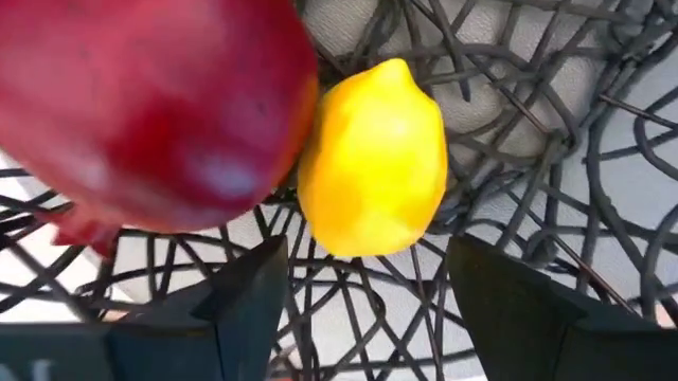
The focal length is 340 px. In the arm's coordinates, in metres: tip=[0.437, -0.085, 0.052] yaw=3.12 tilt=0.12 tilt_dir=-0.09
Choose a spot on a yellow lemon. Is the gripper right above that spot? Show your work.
Yellow lemon: at (370, 159)
Where the gripper would land: (372, 237)
Error right in the picture ≈ -0.002 m
Error up in the picture ≈ 0.028 m
Picture right, in the arm's axes = (cos(yaw), sin(yaw)) = (cos(3.12), sin(3.12)) = (-1.000, 0.022)
Picture up, in the arm's axes = (-sin(yaw), cos(yaw)) = (-0.022, -1.000)
Move = error right * picture right + error up * picture up = -0.002 * (-1.000, 0.022) + 0.028 * (-0.022, -1.000) = (0.001, -0.028) m
Target = tip + move = (0.437, -0.085) + (0.001, -0.028) = (0.438, -0.113) m
Distance to move = sqrt(0.001^2 + (-0.028)^2) = 0.028 m
Lined up (within 0.02 m)? 0.028 >= 0.02, so no
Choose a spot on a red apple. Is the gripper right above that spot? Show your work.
Red apple: at (159, 106)
Where the gripper would land: (372, 237)
Error right in the picture ≈ -0.045 m
Error up in the picture ≈ 0.047 m
Picture right, in the arm's axes = (cos(yaw), sin(yaw)) = (cos(3.12), sin(3.12)) = (-1.000, 0.022)
Picture up, in the arm's axes = (-sin(yaw), cos(yaw)) = (-0.022, -1.000)
Move = error right * picture right + error up * picture up = -0.045 * (-1.000, 0.022) + 0.047 * (-0.022, -1.000) = (0.044, -0.048) m
Target = tip + move = (0.437, -0.085) + (0.044, -0.048) = (0.481, -0.133) m
Distance to move = sqrt(0.044^2 + (-0.048)^2) = 0.065 m
Lined up (within 0.02 m)? 0.065 >= 0.02, so no
